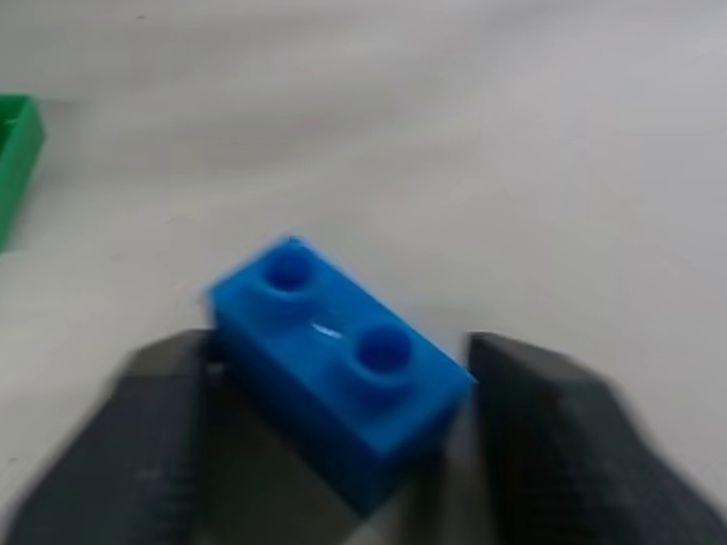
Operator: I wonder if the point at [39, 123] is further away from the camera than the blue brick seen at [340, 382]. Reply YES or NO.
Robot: YES
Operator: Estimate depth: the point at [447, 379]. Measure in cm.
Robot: About 9.6 cm
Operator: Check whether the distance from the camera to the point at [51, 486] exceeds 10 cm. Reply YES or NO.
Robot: NO
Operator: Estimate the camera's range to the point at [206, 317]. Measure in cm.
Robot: About 11.4 cm
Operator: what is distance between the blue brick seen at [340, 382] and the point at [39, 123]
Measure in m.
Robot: About 0.090 m
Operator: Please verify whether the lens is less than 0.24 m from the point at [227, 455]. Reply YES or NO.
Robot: YES
